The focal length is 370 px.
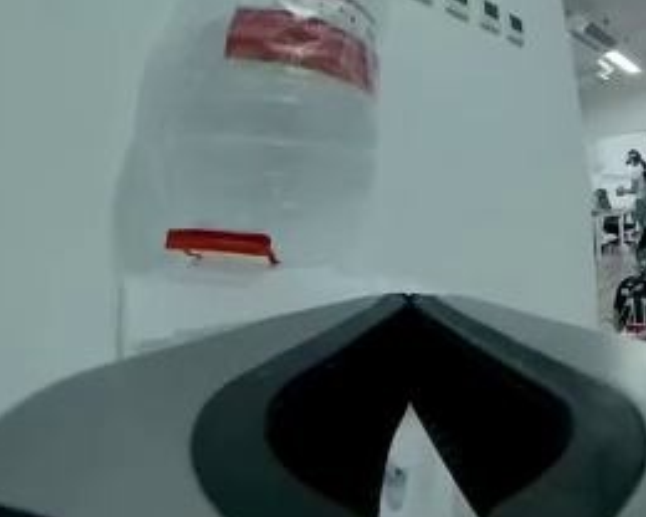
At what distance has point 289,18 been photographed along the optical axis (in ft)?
1.05

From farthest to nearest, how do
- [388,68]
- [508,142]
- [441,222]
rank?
[508,142] > [441,222] > [388,68]

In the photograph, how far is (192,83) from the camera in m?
0.35

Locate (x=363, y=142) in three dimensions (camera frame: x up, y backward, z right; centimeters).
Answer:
(12.5, -40.3, 4.3)

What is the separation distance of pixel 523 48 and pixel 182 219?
107.9 centimetres

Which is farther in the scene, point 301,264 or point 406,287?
point 406,287

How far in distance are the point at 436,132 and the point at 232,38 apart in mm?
551

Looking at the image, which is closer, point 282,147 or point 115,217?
point 282,147

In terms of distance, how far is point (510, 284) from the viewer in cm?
91.4

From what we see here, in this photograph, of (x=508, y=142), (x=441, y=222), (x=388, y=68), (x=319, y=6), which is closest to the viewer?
(x=319, y=6)

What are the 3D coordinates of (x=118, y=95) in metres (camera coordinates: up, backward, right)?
(0.199, -0.476, -0.293)

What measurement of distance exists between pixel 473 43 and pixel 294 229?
0.77 metres

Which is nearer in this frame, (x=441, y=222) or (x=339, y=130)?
(x=339, y=130)

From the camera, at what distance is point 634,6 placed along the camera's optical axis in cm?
279.4

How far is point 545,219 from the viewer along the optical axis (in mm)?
990

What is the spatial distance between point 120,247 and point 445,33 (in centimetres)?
79.9

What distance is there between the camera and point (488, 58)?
0.82m

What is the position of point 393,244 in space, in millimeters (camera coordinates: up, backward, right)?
(23, -722, 132)

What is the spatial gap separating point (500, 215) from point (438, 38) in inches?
18.62

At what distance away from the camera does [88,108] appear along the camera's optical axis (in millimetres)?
462

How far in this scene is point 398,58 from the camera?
68.9 cm

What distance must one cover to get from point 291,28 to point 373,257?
0.46m

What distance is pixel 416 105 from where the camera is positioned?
72.3cm
